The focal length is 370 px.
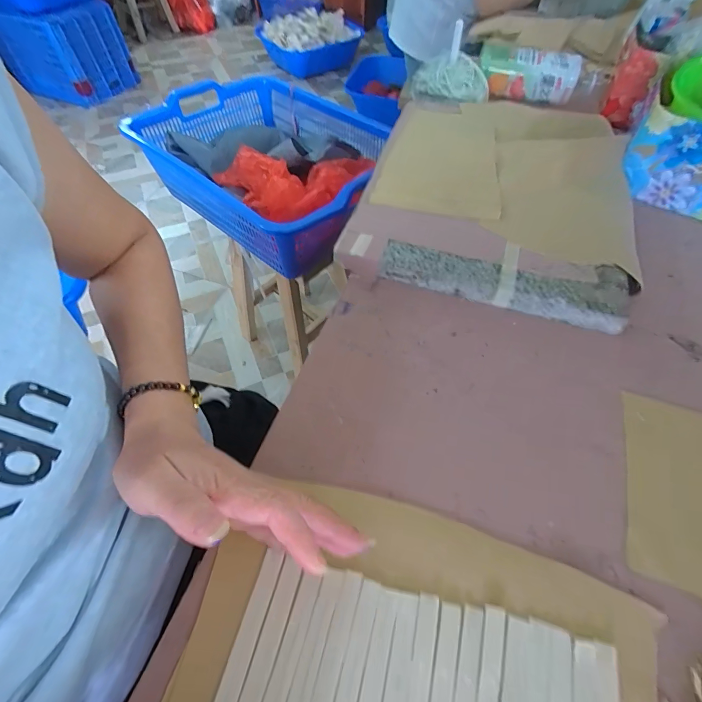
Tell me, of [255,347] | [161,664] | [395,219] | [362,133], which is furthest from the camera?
[255,347]

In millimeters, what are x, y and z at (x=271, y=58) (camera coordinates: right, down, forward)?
(-474, -1765, 2232)

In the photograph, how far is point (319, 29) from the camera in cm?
210.0

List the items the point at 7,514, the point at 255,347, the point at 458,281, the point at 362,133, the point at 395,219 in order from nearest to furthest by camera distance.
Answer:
the point at 7,514 < the point at 458,281 < the point at 395,219 < the point at 362,133 < the point at 255,347

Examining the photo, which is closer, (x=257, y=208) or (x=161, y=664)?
(x=161, y=664)

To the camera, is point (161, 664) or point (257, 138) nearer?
point (161, 664)

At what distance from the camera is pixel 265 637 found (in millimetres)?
235

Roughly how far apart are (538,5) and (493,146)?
0.705 metres

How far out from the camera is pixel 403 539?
0.263m

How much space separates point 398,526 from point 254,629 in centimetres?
11.3

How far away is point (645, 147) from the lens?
0.444 meters

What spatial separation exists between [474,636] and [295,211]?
1.986ft

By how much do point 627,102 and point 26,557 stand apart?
33.43 inches

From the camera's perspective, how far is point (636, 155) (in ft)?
1.494

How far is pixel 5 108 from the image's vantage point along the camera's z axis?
0.187 metres

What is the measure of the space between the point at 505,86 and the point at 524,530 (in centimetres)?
70.1

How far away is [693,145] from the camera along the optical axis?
1.367ft

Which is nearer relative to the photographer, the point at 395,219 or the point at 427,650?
the point at 427,650

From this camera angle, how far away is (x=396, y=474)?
0.958ft

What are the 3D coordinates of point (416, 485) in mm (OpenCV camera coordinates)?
(51, 105, 286)

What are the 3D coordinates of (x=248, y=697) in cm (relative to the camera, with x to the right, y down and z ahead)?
(-6.0, 20.6, 22.0)

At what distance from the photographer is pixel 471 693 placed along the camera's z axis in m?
0.218

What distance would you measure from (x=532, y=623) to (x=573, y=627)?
0.086ft
